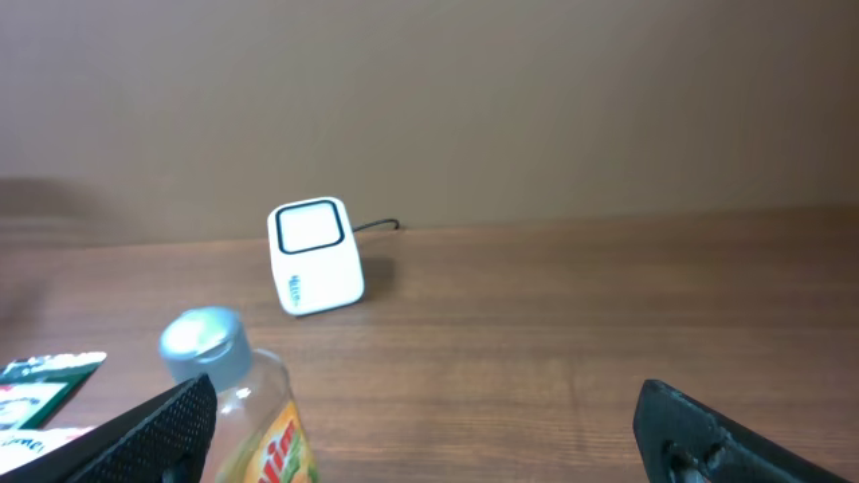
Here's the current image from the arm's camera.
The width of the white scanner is 3.4 inches.
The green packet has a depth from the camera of 15.7 inches.
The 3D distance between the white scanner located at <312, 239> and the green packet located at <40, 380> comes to 10.9 inches.
